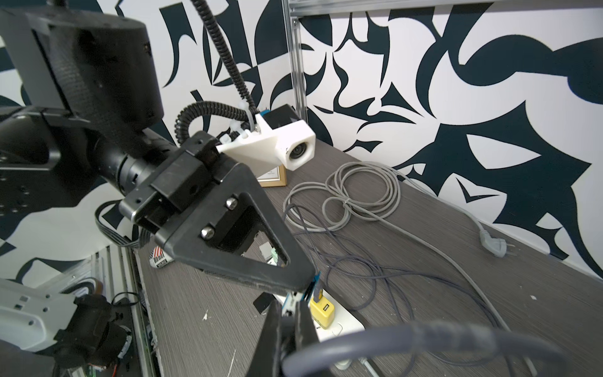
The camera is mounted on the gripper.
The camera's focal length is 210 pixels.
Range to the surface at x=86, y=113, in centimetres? 13.1
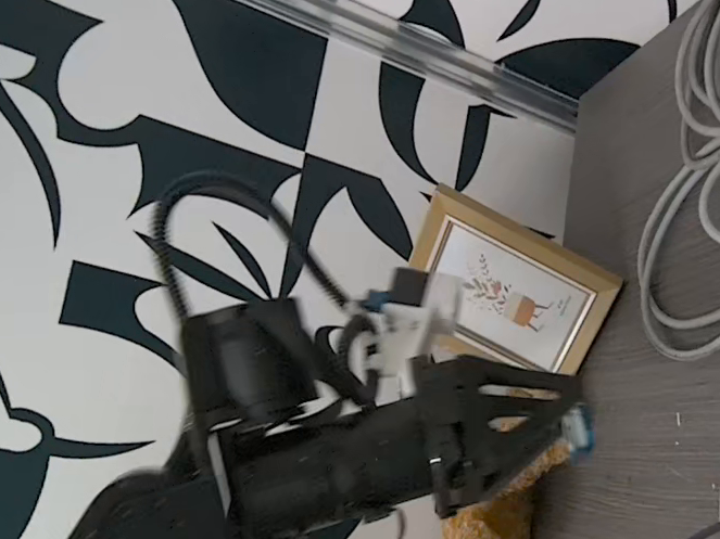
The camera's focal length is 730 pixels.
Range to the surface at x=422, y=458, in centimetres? 41.6
